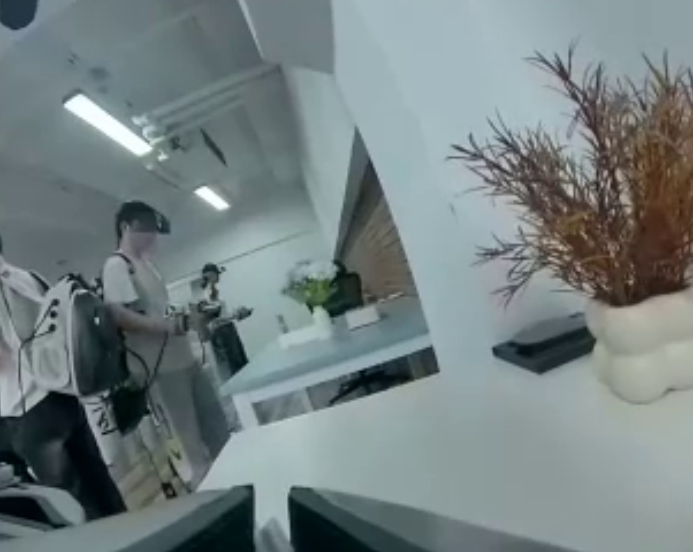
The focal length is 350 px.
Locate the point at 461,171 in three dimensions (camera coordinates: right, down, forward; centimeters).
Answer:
(16.9, -15.3, 51.2)

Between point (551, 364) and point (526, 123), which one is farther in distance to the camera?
point (526, 123)

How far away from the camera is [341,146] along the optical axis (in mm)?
1581

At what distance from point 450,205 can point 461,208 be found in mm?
17

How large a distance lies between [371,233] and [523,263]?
2096 millimetres

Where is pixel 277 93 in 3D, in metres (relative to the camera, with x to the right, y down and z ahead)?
(-0.622, -1.837, 3.294)

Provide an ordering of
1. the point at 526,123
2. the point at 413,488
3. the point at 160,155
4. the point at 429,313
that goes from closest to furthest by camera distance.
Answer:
the point at 413,488, the point at 526,123, the point at 429,313, the point at 160,155

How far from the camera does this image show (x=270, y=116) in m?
3.774

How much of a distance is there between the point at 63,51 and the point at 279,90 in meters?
1.899

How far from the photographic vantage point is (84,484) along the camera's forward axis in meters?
1.053

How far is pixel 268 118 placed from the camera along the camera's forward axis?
3808 millimetres

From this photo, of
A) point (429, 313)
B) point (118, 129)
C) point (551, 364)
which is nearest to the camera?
point (551, 364)

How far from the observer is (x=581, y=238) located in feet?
0.822

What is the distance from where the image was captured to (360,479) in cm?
27.4

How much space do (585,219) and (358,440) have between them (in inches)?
11.49

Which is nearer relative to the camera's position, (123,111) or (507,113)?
(507,113)

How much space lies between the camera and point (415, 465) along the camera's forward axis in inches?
10.77

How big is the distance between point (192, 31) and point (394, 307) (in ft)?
8.436

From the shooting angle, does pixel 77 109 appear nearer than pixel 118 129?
Yes

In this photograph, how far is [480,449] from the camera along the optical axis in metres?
0.271

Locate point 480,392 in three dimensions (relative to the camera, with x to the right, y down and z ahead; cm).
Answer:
(15.6, 12.8, 38.5)

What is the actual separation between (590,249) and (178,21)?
9.864 ft

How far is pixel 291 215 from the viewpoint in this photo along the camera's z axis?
4665mm
